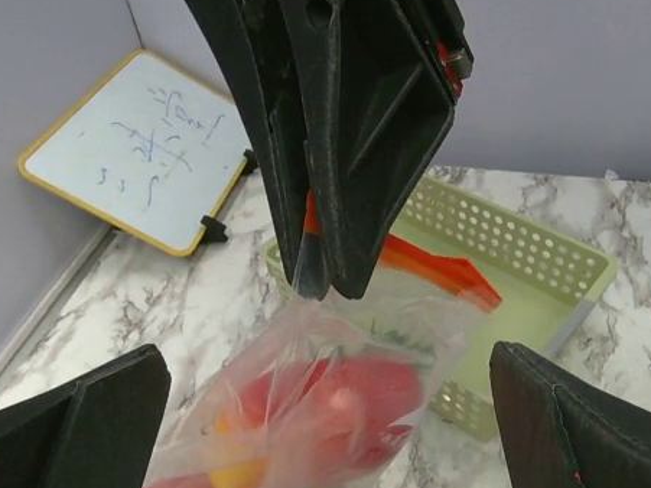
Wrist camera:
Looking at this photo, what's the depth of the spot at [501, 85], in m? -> ~0.747 metres
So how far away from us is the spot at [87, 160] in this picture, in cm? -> ~69.1 centimetres
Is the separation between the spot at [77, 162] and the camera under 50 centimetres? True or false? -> False
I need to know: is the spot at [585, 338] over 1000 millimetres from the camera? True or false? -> False
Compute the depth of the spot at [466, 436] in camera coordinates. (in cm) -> ~49.4 centimetres
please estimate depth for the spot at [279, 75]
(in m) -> ~0.177 metres
